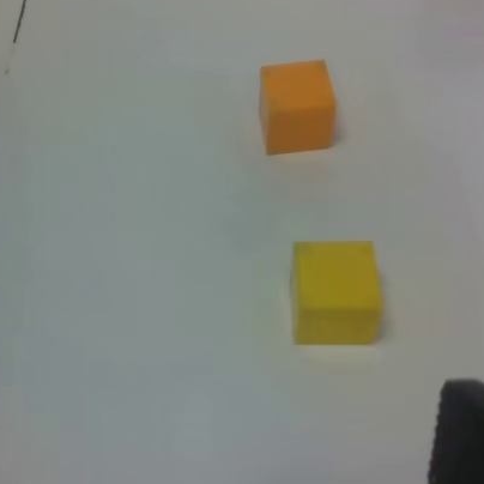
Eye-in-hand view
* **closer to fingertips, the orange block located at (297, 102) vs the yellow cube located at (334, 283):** the yellow cube
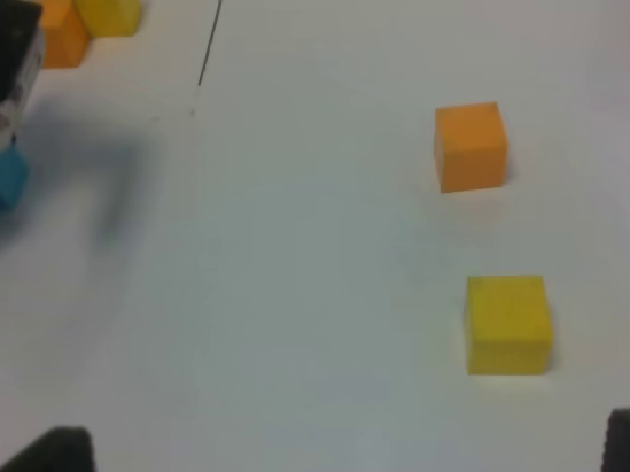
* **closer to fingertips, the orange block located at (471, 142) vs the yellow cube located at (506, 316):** the yellow cube
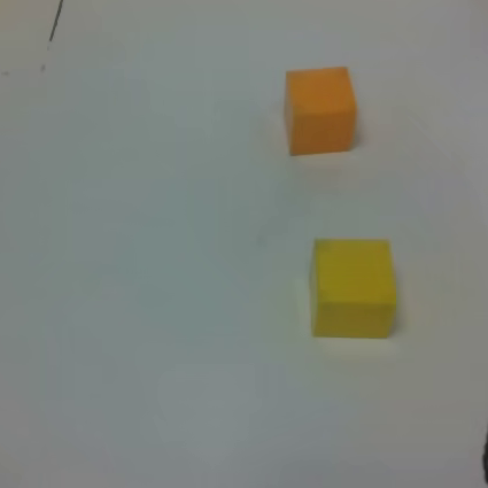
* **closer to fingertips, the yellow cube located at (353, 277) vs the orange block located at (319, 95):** the yellow cube
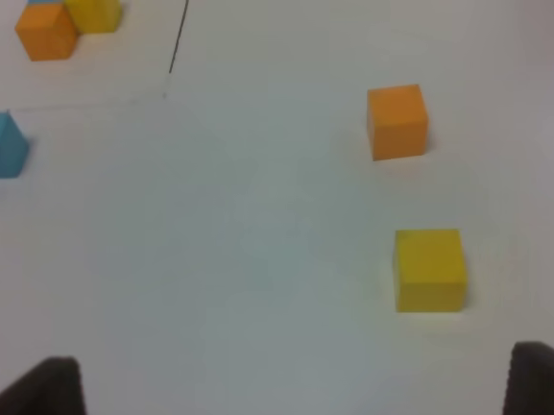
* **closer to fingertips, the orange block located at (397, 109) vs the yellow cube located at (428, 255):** the yellow cube
